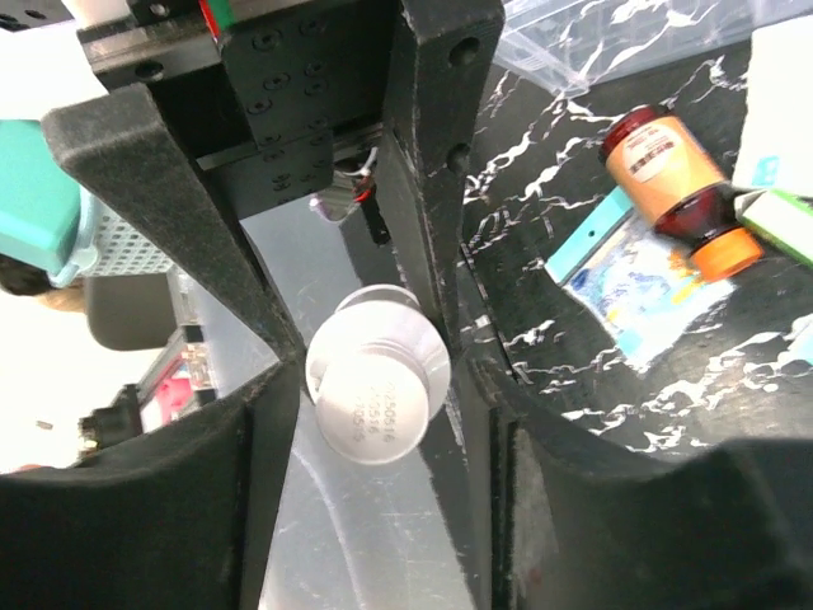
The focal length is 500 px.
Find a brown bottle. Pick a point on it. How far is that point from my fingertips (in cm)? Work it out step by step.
Where the fingertips would meet: at (380, 366), depth ≈ 14.9 cm
Brown bottle: at (653, 158), depth ≈ 26.4 cm
Forward = object depth − fingertip depth = 26.4 − 14.9 = 11.5 cm
Right of the fingertips ≈ 13.9 cm
Down from the fingertips ≈ -9.7 cm
Distance = √(forward² + right² + down²) = √(11.5² + 13.9² + (-9.7)²) = 20.5 cm
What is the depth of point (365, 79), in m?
0.13
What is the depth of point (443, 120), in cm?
13.2
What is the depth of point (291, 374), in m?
0.14
